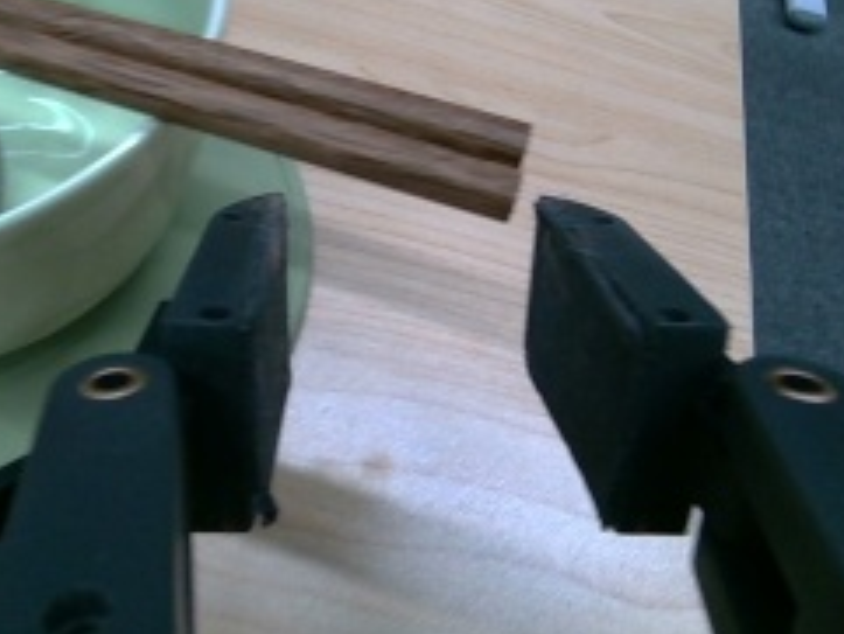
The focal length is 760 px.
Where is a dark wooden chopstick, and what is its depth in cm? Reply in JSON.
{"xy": [429, 148], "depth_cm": 9.9}
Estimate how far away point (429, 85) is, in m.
0.228
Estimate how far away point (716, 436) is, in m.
0.071
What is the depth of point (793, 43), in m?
1.326
